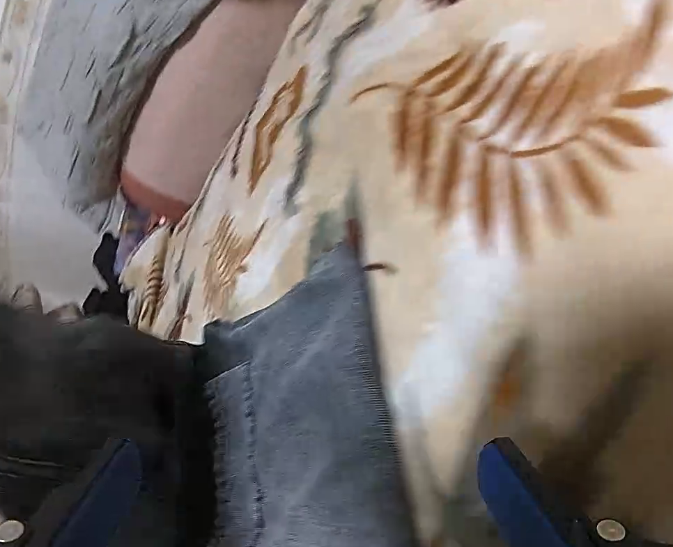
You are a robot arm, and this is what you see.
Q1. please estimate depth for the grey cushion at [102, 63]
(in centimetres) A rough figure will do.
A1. 58 centimetres

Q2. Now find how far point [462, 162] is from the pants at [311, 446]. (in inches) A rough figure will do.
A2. 6 inches

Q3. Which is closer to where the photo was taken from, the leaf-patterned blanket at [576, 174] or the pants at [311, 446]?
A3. The leaf-patterned blanket

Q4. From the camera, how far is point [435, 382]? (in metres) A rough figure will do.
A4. 0.18 metres

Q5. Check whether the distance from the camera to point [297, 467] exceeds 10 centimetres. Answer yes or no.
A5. Yes

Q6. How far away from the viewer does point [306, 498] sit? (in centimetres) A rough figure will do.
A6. 20 centimetres

